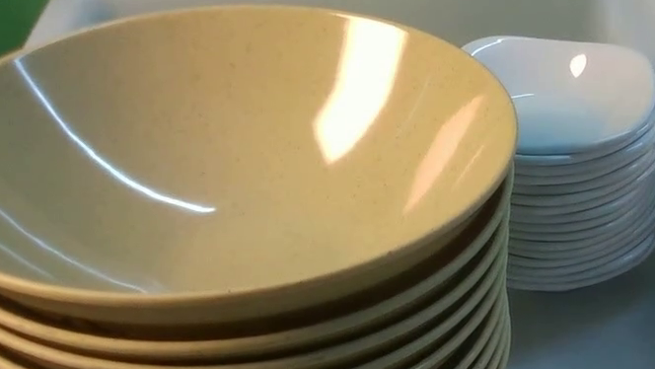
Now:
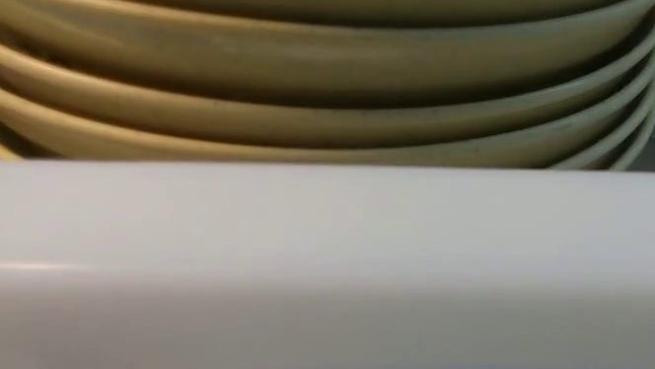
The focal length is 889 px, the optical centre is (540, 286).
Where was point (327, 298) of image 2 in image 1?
out of view
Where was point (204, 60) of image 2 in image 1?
out of view
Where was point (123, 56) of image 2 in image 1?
out of view
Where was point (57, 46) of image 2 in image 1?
out of view
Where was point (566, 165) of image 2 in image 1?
out of view
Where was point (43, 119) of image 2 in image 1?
out of view
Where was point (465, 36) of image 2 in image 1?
out of view
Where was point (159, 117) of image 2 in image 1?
out of view
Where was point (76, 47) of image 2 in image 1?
out of view
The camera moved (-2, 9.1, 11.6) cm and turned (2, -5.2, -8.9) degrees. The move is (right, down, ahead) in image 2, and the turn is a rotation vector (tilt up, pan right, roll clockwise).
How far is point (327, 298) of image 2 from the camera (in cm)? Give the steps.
In image 1: out of view, so can't triangulate
Estimated depth ≈ 12.0 cm
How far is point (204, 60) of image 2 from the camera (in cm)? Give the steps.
In image 1: out of view, so can't triangulate
Estimated depth ≈ 17.9 cm
